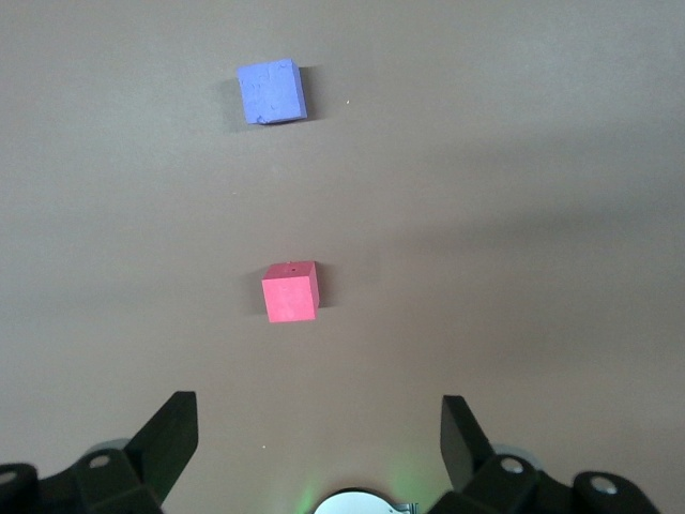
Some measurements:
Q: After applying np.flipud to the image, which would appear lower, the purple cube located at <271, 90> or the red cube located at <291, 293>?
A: The purple cube.
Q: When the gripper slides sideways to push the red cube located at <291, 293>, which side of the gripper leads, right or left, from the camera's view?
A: Left.
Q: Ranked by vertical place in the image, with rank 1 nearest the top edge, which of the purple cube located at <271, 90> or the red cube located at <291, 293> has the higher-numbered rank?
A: The red cube.
